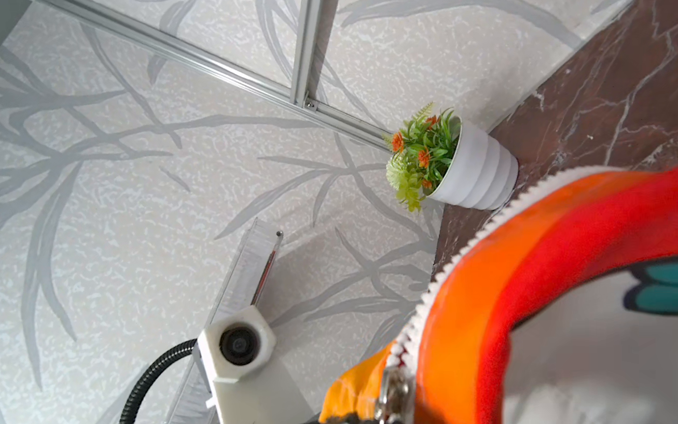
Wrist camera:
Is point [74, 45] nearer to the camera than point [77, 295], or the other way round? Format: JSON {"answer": "point [77, 295]"}
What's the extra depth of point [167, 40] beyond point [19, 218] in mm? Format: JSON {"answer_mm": 126}
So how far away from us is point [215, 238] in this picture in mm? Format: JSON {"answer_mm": 736}
